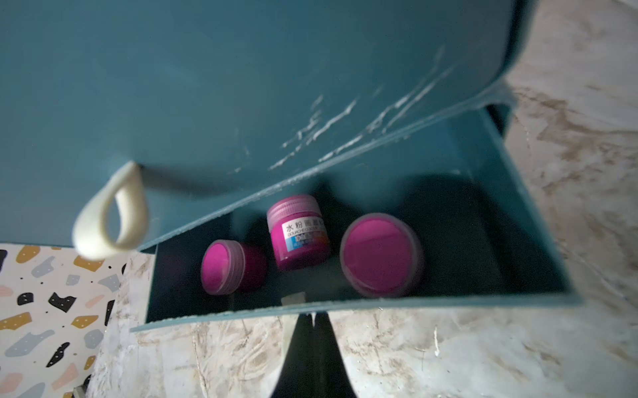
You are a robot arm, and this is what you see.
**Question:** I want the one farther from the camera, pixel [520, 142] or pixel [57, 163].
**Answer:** Pixel [520, 142]

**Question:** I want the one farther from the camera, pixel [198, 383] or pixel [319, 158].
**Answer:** Pixel [198, 383]

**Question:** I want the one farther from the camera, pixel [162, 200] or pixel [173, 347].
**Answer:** Pixel [173, 347]

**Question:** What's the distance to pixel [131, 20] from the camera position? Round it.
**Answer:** 3 centimetres

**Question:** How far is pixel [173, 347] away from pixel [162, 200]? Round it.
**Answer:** 37 centimetres

